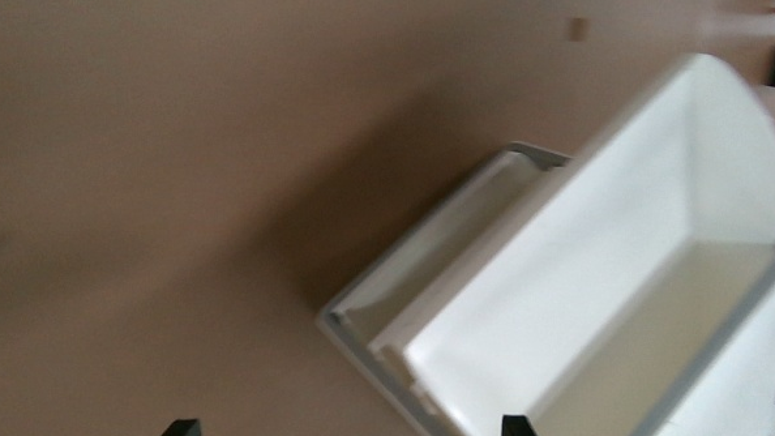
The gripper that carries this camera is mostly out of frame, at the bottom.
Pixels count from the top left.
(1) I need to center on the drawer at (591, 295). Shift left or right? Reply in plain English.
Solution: To grasp the drawer at (591, 295), the jaws have to slide right.
